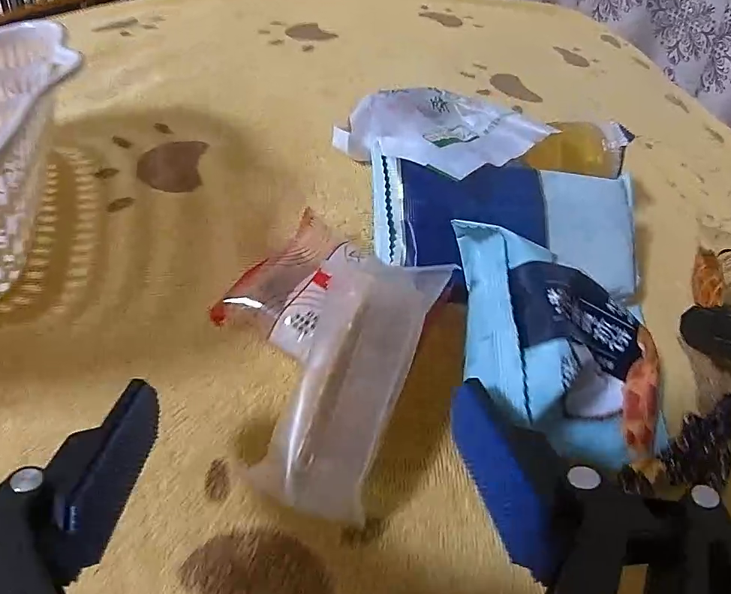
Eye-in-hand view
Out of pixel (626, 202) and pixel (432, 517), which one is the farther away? Pixel (626, 202)
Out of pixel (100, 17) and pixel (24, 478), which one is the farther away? Pixel (100, 17)
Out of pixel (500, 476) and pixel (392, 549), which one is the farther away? Pixel (392, 549)
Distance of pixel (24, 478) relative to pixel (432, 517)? About 11.3 centimetres
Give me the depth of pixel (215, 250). About 18.2 centimetres
